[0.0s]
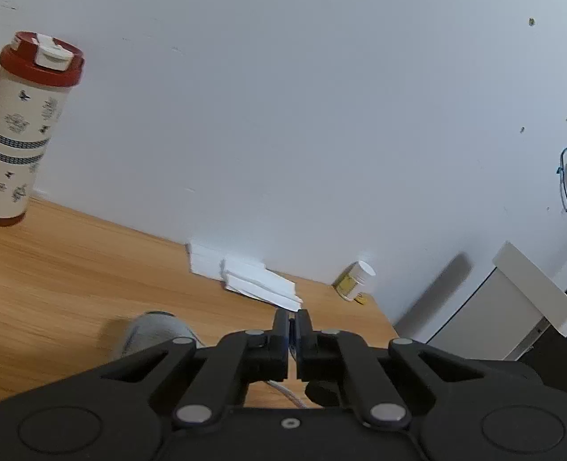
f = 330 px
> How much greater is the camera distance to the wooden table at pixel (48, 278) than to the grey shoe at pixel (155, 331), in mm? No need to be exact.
That's about 37 mm.
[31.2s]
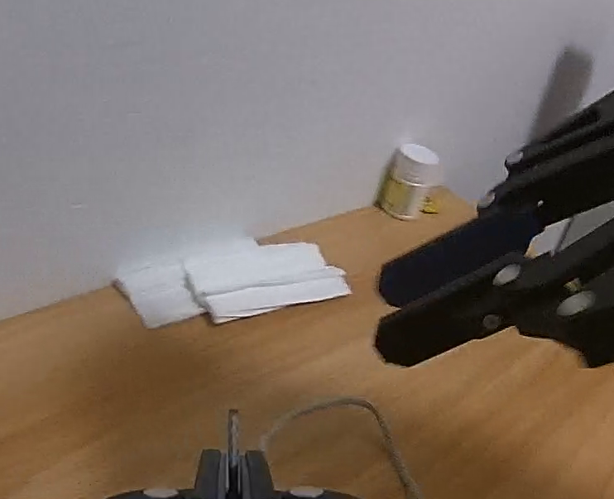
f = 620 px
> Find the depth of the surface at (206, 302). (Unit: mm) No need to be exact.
The surface at (206, 302) sits about 457 mm away.
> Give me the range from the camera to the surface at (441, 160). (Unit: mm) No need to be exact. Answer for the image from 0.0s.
Roughly 517 mm from the viewpoint.
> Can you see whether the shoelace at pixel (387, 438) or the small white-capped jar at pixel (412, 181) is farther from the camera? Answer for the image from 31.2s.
The small white-capped jar, by depth.
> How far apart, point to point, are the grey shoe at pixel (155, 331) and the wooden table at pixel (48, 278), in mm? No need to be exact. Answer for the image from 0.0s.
I get 140 mm.
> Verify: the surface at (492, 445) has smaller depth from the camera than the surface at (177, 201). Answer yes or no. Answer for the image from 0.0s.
yes
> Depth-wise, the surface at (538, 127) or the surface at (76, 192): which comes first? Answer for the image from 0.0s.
I'd say the surface at (76, 192).
